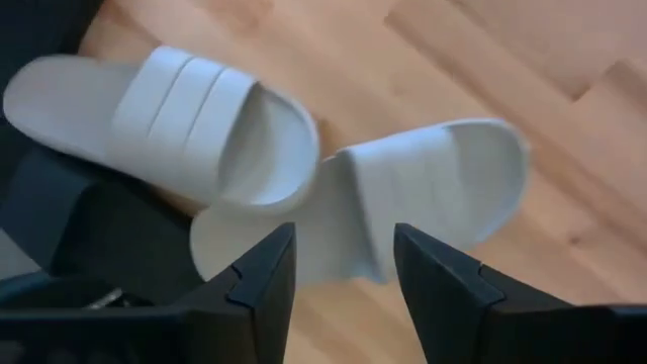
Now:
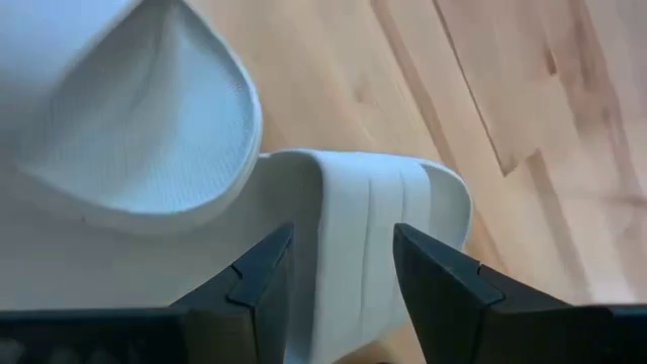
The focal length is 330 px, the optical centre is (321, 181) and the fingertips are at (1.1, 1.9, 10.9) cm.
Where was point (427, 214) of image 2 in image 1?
[455, 171]
